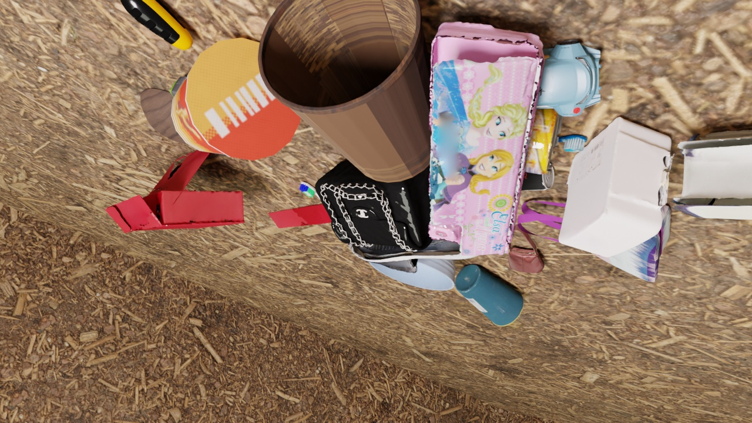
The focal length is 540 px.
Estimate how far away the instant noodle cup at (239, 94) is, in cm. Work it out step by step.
Opposite edges: (171, 117), (300, 117)
Actual span ≈ 14.5 cm
Apparent span = 300 - 171 = 129 px
Depth = focal length · actual span / apparent span = 540 · 14.5 / 129 = 60.7 cm
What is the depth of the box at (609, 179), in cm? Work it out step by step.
Opposite edges: (631, 121), (603, 256)
Actual span ≈ 13.0 cm
Apparent span = √((631 - 603)² + (256 - 121)²) = 138 px
Depth = focal length · actual span / apparent span = 540 · 13.0 / 138 = 50.9 cm
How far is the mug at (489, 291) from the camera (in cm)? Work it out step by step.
Opposite edges: (462, 268), (518, 316)
Actual span ≈ 13.8 cm
Apparent span = √((518 - 462)² + (316 - 268)²) = 74 px
Depth = focal length · actual span / apparent span = 540 · 13.8 / 74 = 100.7 cm
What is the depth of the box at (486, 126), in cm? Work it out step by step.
Opposite edges: (488, 24), (477, 255)
Actual span ≈ 20.0 cm
Apparent span = √((488 - 477)² + (255 - 24)²) = 231 px
Depth = focal length · actual span / apparent span = 540 · 20.0 / 231 = 46.8 cm
